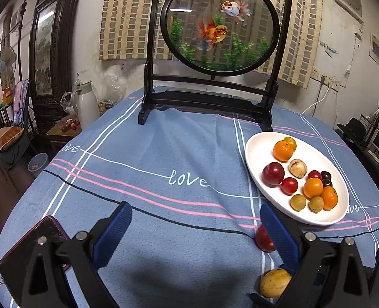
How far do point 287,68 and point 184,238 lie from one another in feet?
3.305

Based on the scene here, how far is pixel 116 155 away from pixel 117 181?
0.062 meters

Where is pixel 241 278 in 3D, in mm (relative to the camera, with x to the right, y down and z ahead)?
(58, 142, 137)

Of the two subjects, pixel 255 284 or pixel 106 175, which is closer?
pixel 255 284

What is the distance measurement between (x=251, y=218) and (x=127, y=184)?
0.192 metres

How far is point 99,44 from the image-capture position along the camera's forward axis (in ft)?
2.907

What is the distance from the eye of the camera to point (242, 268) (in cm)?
14.8

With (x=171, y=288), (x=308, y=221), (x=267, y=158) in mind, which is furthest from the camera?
(x=267, y=158)

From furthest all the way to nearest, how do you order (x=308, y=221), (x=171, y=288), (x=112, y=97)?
1. (x=112, y=97)
2. (x=308, y=221)
3. (x=171, y=288)

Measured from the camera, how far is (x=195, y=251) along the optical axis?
16.5 cm

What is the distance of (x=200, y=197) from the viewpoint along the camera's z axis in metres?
0.219

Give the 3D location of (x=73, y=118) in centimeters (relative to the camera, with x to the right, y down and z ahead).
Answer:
(-83.2, -25.4, 91.4)

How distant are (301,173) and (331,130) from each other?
46.6cm

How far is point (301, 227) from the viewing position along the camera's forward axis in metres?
0.188

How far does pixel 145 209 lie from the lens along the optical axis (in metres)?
0.203

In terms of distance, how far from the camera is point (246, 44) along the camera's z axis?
32.1 cm

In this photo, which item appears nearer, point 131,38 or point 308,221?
point 308,221

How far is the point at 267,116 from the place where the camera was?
409mm

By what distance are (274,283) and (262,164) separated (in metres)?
0.222

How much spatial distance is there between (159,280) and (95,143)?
27.2 centimetres

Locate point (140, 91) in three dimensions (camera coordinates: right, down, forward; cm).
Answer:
(-18.4, -23.3, 55.4)

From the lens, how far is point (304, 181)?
0.263 meters
